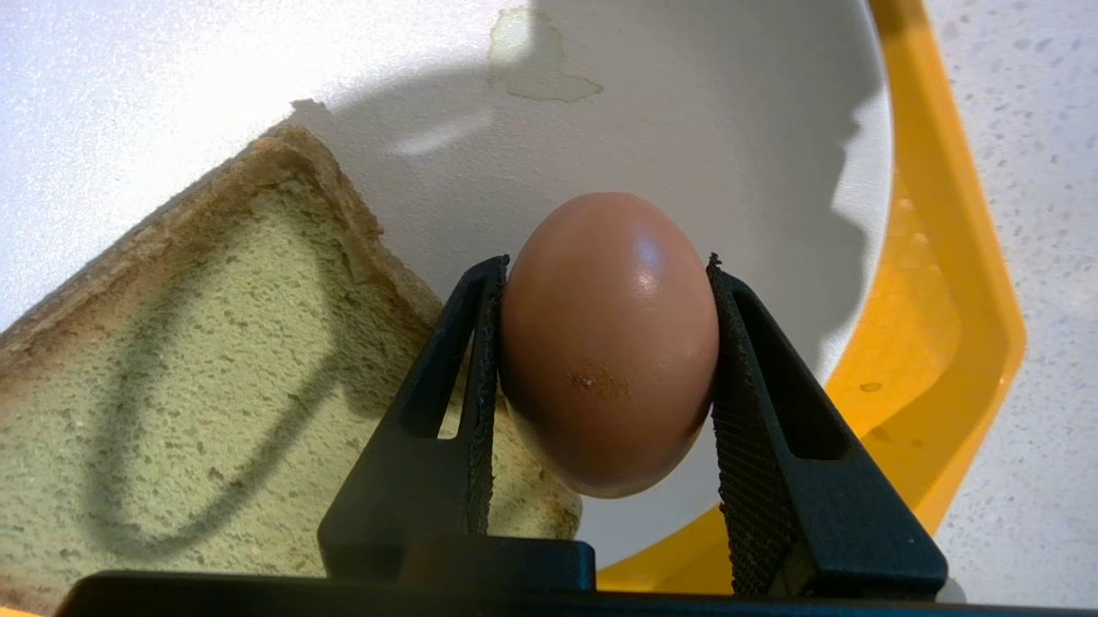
**Question:** Measure the width of the pinkish-brown egg from the image.
**Answer:** 0.039 m

**Question:** closer to camera: the pinkish-brown egg or the white plate?
**Answer:** The pinkish-brown egg

**Question:** What's the physical length of the pinkish-brown egg?
**Answer:** 0.057 m

